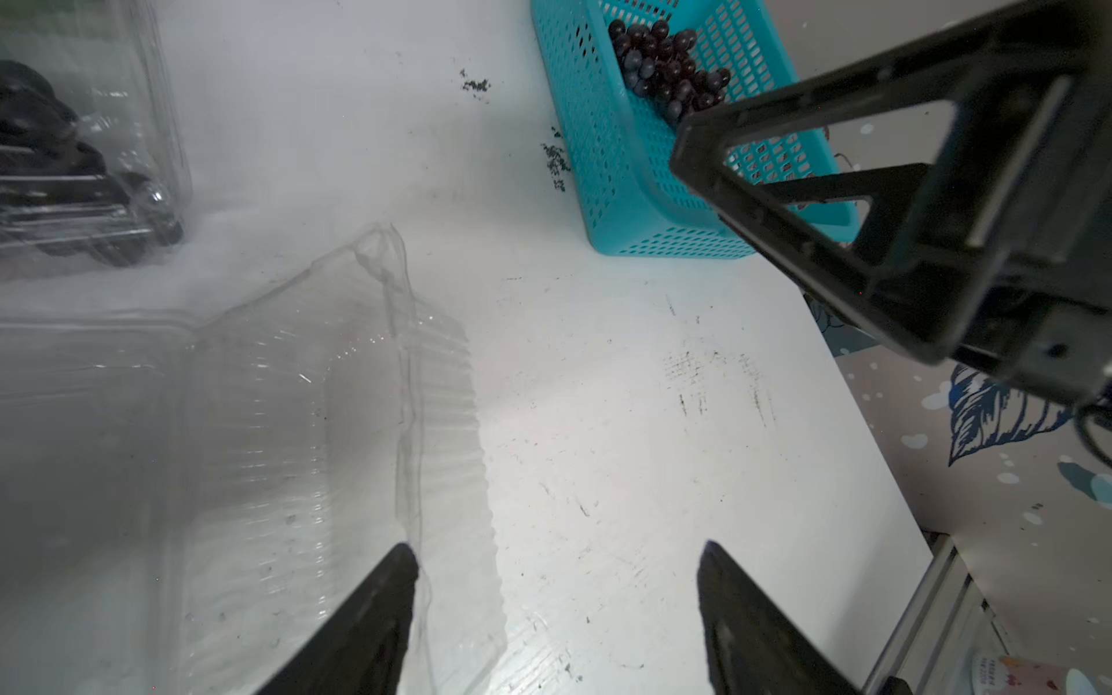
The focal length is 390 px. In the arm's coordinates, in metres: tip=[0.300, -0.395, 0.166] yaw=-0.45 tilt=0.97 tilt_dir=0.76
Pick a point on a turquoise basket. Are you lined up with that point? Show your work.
Turquoise basket: pixel (643, 213)
Spot straight below the gripper: (428, 539)
Gap right in the image ≈ 0.101 m
Gap up in the image ≈ 0.188 m
Image right, in the arm's axes = (cos(yaw), sin(yaw)) = (cos(-0.45), sin(-0.45)) = (0.900, -0.435)
Image up, in the arm's axes = (-sin(yaw), cos(yaw)) = (0.435, 0.900)
Move = gap right · image right + gap up · image up = 0.101 · (0.900, -0.435) + 0.188 · (0.435, 0.900) = (0.173, 0.125) m
Target = tip + move = (0.300, -0.395) + (0.173, 0.125) = (0.473, -0.270) m
Length of the move = √(0.173² + 0.125²) = 0.213 m
Lined up (within 0.02 m)? 0.213 ≥ 0.02, so no
